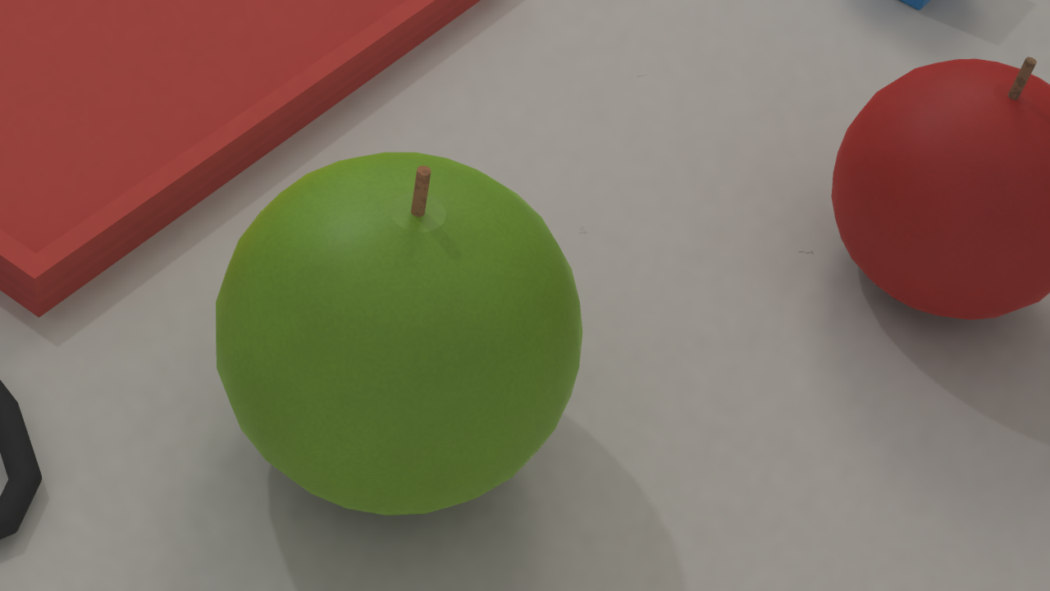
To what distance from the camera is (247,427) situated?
0.914 ft

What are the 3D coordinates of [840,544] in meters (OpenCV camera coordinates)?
(0.067, 0.052, 0.316)

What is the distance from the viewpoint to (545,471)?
31.7cm

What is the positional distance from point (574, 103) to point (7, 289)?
15.5cm

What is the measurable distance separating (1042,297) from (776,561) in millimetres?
95

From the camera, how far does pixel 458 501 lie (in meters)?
0.283

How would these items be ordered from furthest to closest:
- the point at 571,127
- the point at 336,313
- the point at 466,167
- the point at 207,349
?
the point at 571,127 → the point at 207,349 → the point at 466,167 → the point at 336,313

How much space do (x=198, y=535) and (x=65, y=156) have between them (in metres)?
0.110

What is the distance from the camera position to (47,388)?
0.311 m

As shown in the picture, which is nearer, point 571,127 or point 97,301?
point 97,301

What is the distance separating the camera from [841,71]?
43.0 centimetres

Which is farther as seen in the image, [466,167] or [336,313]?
[466,167]

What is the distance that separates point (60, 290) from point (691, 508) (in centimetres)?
14.4

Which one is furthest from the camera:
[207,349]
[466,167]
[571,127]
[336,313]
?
[571,127]

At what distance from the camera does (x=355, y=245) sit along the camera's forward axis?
0.264m

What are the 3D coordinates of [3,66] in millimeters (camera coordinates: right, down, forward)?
(-129, -57, 371)

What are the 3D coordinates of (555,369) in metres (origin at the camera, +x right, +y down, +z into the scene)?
(0.006, 0.014, 0.275)

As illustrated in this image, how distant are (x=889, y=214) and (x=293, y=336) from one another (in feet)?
0.480

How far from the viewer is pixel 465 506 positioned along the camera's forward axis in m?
0.307

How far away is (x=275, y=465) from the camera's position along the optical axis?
281 mm

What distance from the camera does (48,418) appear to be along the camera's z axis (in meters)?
0.306

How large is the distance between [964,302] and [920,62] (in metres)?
0.121
